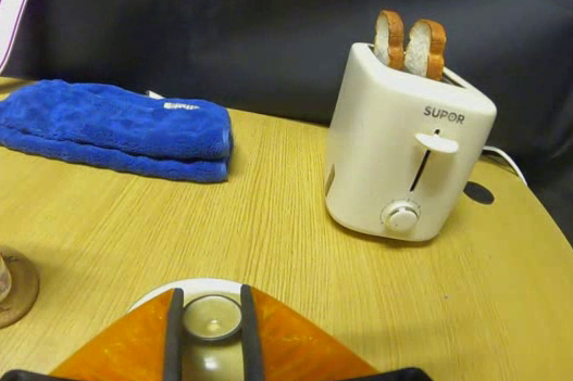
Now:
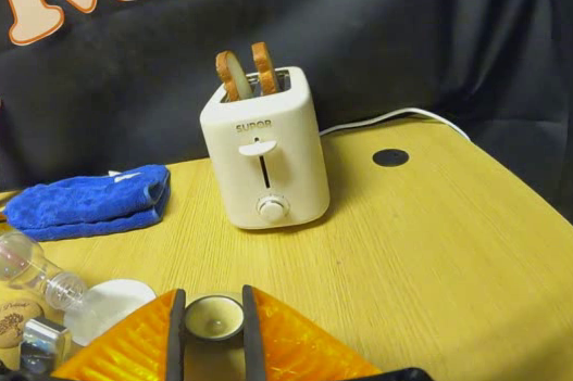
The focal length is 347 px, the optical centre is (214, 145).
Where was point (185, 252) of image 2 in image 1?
[265, 236]
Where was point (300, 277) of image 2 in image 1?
[410, 306]
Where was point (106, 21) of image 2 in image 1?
out of view
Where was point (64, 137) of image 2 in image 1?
[110, 34]
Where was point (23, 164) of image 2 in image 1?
[43, 51]
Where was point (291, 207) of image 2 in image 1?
[419, 221]
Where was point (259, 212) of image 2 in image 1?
[385, 215]
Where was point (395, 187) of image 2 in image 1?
[486, 226]
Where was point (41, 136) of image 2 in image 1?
[82, 24]
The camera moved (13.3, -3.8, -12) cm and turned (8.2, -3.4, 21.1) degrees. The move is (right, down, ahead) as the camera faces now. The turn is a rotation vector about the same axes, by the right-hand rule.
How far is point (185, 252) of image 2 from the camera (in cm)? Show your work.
Match in image 1: (265, 236)
Lens distortion: too large to triangulate
Depth by eye ≈ 39.8 cm
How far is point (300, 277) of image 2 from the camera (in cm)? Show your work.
Match in image 1: (410, 306)
Lens distortion: too large to triangulate
Depth by eye ≈ 30.8 cm
